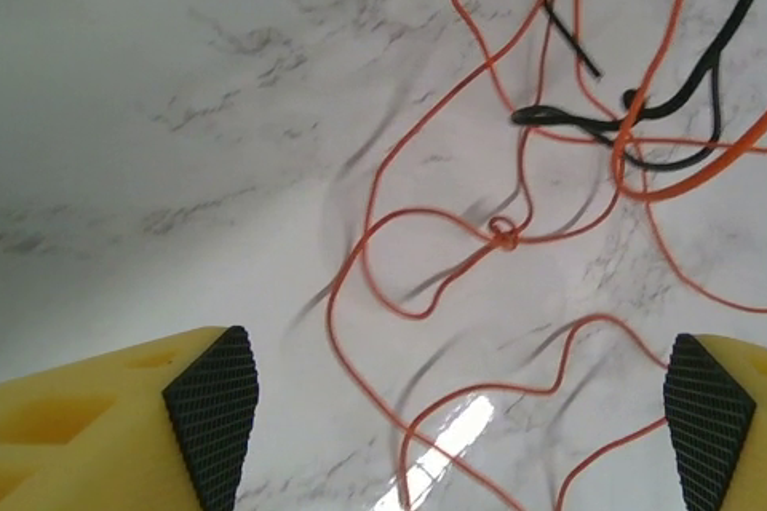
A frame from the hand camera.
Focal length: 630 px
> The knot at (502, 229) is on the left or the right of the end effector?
The answer is right.
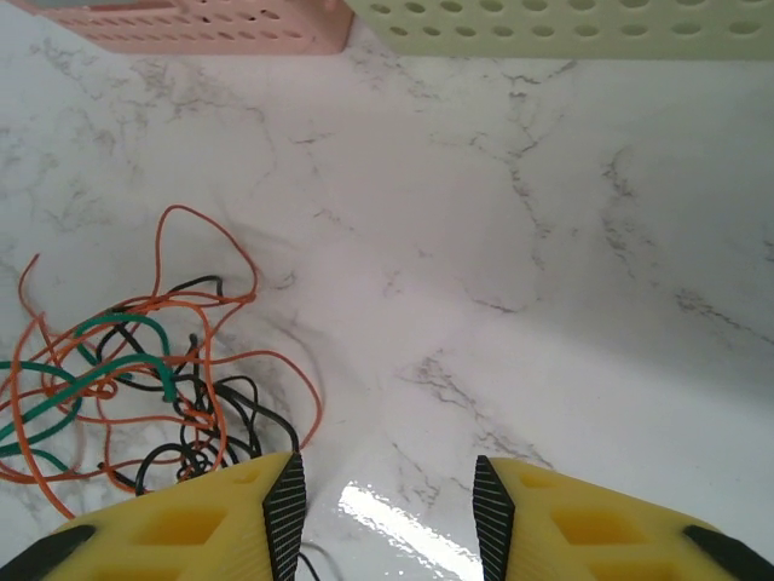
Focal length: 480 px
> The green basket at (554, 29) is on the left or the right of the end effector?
The answer is right.
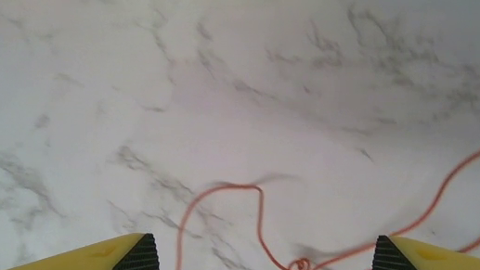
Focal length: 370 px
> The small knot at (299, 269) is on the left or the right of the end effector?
The answer is right.
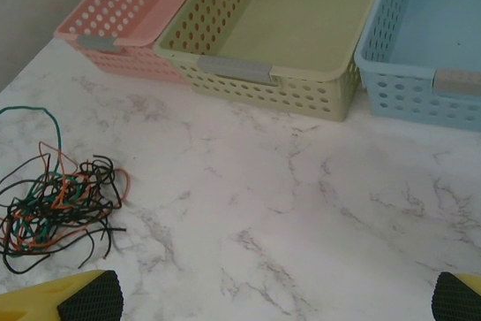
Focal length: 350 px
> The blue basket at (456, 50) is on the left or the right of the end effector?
The answer is right.
